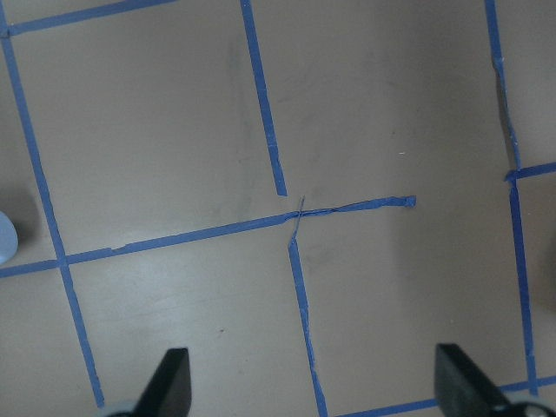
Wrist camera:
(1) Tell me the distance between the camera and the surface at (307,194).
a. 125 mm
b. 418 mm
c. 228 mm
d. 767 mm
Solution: b
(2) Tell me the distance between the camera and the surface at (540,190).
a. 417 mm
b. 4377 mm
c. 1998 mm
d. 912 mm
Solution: a
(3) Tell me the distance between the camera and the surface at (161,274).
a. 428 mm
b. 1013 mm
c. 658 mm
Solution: a
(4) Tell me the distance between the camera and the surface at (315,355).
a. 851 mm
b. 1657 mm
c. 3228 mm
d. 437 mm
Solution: d
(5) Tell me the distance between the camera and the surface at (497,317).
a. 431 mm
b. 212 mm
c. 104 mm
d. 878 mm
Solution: a
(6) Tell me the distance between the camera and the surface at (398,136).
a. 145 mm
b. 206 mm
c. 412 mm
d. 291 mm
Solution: c
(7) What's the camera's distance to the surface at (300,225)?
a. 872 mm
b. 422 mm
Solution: b
